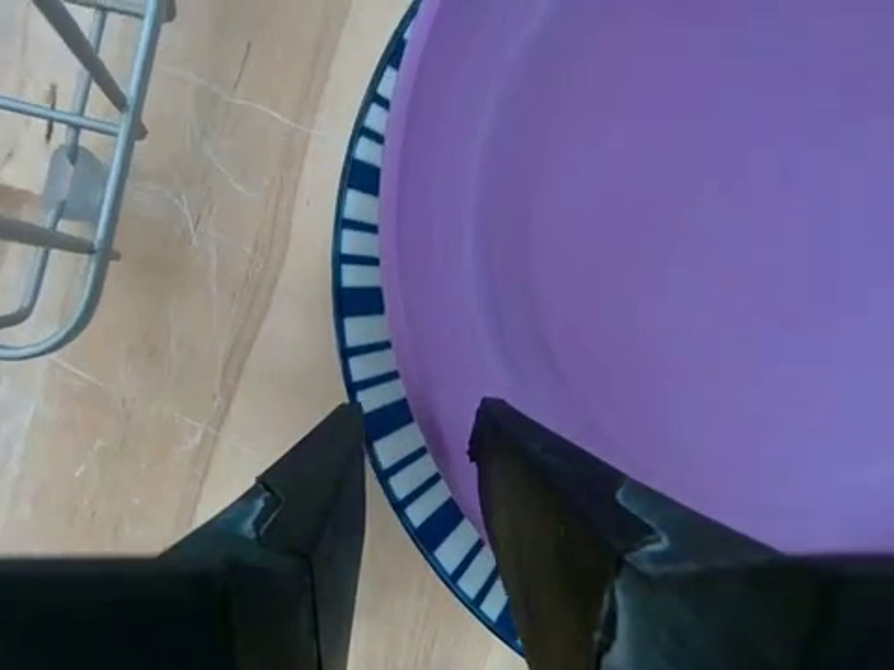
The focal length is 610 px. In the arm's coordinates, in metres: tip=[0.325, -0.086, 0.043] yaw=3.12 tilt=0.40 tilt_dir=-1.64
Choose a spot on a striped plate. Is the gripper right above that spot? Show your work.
Striped plate: at (442, 531)
Spot straight below the gripper: (408, 428)
Error right in the picture: about 0.008 m
Error up in the picture: about -0.023 m
Picture right, in the arm's axes = (cos(yaw), sin(yaw)) = (cos(3.12), sin(3.12)) = (-1.000, 0.022)
Picture up, in the arm's axes = (-sin(yaw), cos(yaw)) = (-0.022, -1.000)
Move = error right * picture right + error up * picture up = 0.008 * (-1.000, 0.022) + (-0.023) * (-0.022, -1.000) = (-0.007, 0.023) m
Target = tip + move = (0.325, -0.086) + (-0.007, 0.023) = (0.318, -0.063) m
Length of the move = sqrt((-0.007)^2 + 0.023^2) = 0.024 m
Lined up (within 0.02 m)? 0.024 >= 0.02, so no
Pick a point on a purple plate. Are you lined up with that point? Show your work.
Purple plate: at (669, 233)
Spot straight below the gripper: (408, 428)
Error right in the picture: about 0.066 m
Error up in the picture: about 0.045 m
Picture right, in the arm's axes = (cos(yaw), sin(yaw)) = (cos(3.12), sin(3.12)) = (-1.000, 0.022)
Picture up, in the arm's axes = (-sin(yaw), cos(yaw)) = (-0.022, -1.000)
Move = error right * picture right + error up * picture up = 0.066 * (-1.000, 0.022) + 0.045 * (-0.022, -1.000) = (-0.067, -0.044) m
Target = tip + move = (0.325, -0.086) + (-0.067, -0.044) = (0.258, -0.130) m
Length of the move = sqrt((-0.067)^2 + (-0.044)^2) = 0.080 m
Lined up (within 0.02 m)? 0.080 >= 0.02, so no
